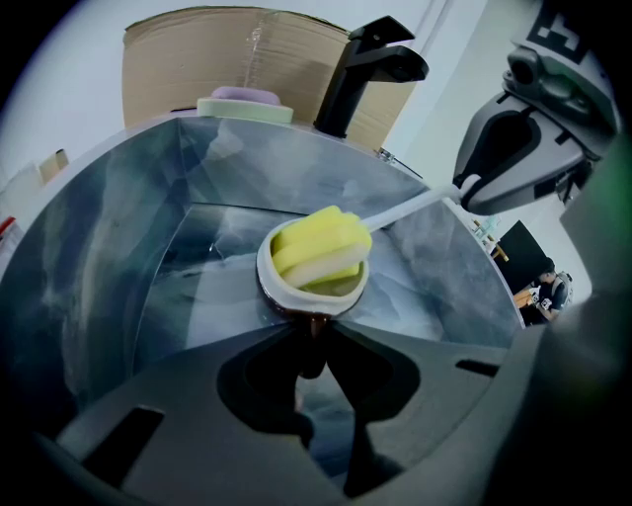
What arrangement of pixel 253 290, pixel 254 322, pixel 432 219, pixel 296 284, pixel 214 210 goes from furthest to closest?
pixel 432 219 → pixel 214 210 → pixel 253 290 → pixel 254 322 → pixel 296 284

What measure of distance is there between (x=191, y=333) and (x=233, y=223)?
0.502 feet

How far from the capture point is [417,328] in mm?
179

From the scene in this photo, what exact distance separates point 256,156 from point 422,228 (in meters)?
0.308

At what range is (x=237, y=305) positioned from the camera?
5.36 inches

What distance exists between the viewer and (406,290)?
8.86 inches

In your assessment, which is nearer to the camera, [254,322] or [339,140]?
[254,322]

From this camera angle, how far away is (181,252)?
146 mm

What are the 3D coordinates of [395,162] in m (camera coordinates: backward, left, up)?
(-0.261, -0.166, 0.185)

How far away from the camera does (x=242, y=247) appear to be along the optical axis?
182 mm

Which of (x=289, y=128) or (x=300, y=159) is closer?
(x=289, y=128)

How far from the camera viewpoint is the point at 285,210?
0.246 metres

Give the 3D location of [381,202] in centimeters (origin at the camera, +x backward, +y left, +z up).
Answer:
(-26.2, -12.6, 9.3)

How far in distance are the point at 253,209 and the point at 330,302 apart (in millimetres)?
203

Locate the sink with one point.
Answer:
[109, 257]

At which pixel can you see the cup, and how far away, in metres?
(265,283), 0.111 metres

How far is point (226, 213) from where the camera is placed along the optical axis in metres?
0.209

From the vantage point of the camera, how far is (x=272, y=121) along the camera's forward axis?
0.481ft

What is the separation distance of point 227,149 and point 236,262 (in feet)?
0.469
